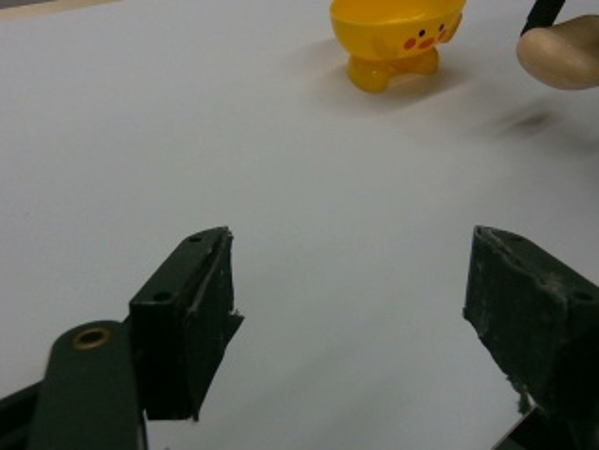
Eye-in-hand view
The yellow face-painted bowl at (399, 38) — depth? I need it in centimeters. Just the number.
29.6
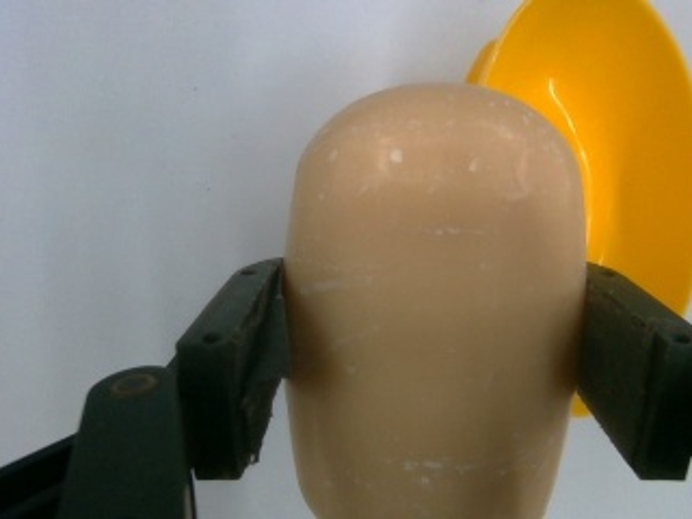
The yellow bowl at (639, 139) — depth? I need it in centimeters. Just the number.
14.9
